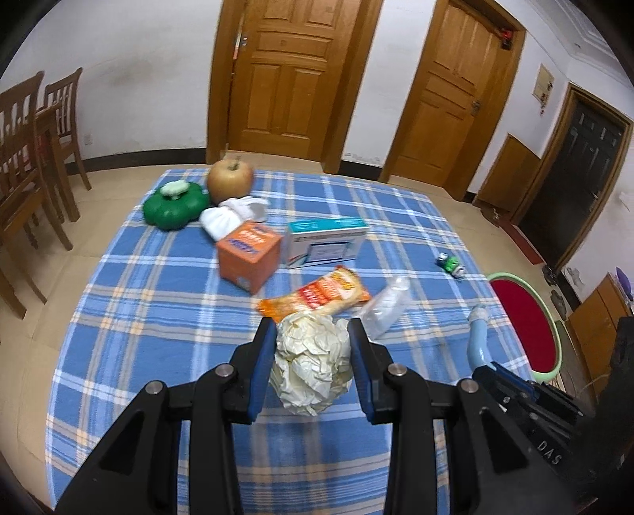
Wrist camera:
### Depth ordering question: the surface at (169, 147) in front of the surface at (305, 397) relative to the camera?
no

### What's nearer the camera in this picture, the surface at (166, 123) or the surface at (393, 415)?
the surface at (393, 415)

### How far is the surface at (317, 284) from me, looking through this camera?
22.5 cm

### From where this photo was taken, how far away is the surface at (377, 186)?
46.2 cm

